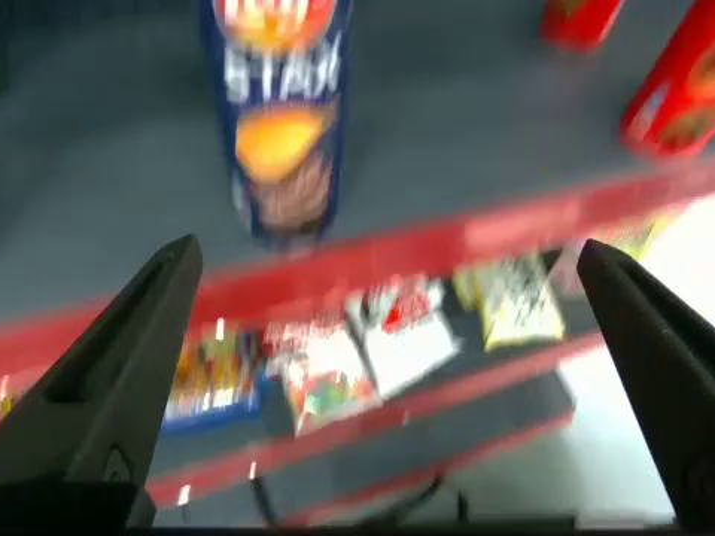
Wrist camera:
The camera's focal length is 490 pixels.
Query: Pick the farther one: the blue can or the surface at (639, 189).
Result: surface at (639, 189)
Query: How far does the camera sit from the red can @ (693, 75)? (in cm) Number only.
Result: 32.7
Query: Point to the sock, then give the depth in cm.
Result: Not in frame.
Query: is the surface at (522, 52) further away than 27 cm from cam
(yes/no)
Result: Yes.
